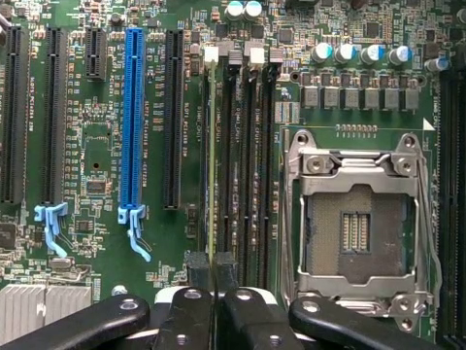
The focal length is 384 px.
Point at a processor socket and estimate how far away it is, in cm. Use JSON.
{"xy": [358, 220], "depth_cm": 19.6}
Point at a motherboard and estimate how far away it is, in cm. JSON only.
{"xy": [202, 1], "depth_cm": 20.2}
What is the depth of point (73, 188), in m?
0.199
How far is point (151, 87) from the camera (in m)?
0.201
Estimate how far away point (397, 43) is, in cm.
20.0
